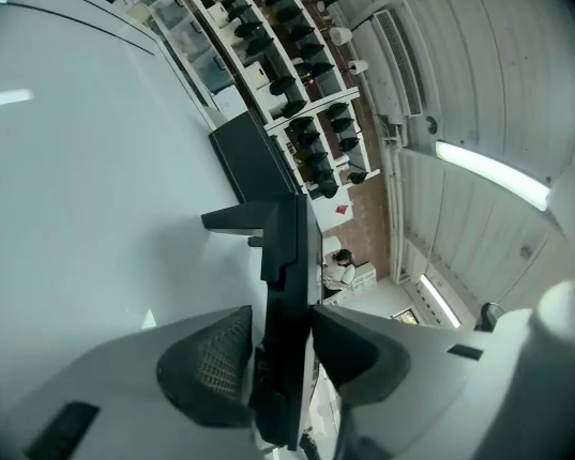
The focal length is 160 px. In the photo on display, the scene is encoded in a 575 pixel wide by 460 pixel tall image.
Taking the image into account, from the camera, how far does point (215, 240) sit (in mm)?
159

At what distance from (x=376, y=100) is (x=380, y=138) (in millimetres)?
631

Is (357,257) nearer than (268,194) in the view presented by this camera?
No

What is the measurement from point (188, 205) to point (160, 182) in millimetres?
35

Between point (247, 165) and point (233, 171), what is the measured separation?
0.03 metres

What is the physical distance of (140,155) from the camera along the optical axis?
0.308ft

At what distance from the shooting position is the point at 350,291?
4.05 meters

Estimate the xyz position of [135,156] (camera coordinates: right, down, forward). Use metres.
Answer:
(-0.116, -0.056, 0.088)

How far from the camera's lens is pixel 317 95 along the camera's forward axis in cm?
190.3

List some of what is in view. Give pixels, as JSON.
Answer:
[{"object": "handset", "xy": [288, 302]}]

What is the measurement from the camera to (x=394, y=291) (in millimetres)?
3942

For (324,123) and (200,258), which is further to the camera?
(324,123)

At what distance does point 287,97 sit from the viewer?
1565 millimetres

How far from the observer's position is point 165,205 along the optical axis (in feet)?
0.35

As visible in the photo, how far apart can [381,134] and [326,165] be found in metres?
1.34

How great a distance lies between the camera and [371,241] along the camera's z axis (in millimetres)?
3707

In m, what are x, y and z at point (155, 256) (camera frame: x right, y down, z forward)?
(-0.082, 0.017, 0.083)

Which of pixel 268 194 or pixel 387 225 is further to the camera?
pixel 387 225
